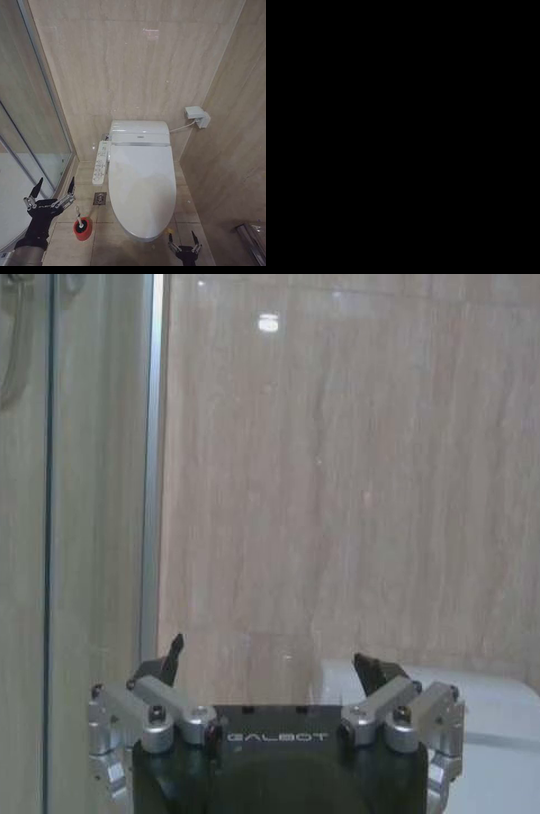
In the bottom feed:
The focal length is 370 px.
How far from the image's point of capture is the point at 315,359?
838 millimetres

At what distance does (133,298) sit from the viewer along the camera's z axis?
2.274 feet

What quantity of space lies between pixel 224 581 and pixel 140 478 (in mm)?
247

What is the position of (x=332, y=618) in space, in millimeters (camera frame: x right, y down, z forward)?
(138, 127, 829)

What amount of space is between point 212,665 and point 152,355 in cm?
52.6

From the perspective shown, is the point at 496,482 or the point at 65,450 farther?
the point at 496,482

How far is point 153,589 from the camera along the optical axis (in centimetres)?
81.4

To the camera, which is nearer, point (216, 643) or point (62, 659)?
point (62, 659)

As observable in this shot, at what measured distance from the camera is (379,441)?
83.8 centimetres

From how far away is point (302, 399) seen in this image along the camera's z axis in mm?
836

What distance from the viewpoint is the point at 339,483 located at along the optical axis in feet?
2.736

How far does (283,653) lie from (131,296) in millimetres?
626

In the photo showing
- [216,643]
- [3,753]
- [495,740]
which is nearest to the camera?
[3,753]

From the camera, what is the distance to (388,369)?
842 millimetres

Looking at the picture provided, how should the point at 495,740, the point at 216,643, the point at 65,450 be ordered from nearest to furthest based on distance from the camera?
the point at 65,450
the point at 495,740
the point at 216,643

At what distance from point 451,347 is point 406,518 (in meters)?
0.307

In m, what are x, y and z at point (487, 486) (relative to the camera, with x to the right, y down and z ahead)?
(0.487, -0.095, 0.838)

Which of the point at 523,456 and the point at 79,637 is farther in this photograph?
the point at 523,456

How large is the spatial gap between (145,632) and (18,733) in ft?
1.266

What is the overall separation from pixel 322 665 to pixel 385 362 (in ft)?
1.743

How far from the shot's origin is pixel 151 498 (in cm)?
79.9

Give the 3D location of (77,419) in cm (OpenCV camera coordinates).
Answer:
(-27.2, -13.1, 50.1)

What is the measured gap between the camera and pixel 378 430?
839 millimetres
